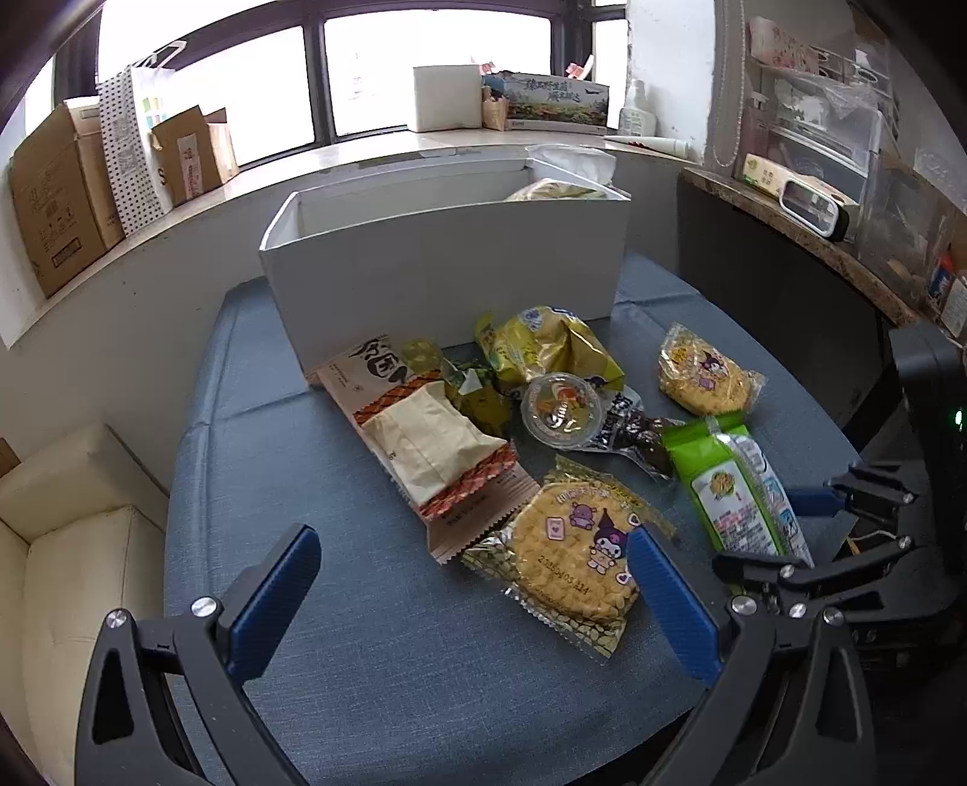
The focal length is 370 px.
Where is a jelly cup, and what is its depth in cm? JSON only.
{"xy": [558, 411], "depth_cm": 21.6}
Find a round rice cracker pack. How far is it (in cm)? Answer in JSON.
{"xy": [575, 564], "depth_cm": 16.7}
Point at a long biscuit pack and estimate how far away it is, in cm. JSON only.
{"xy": [471, 522], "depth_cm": 18.6}
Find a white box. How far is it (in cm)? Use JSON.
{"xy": [446, 265], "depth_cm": 25.1}
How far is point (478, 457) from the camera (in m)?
0.190
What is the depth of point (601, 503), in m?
0.189
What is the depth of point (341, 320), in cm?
25.5
